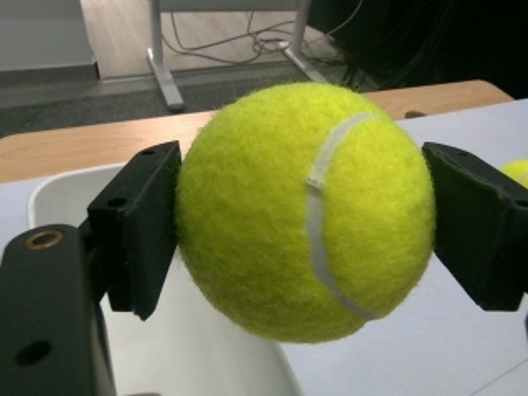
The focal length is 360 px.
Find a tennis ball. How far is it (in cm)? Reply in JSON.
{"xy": [304, 207], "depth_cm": 7.6}
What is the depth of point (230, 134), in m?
0.084
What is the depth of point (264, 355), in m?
0.177
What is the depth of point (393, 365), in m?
0.258
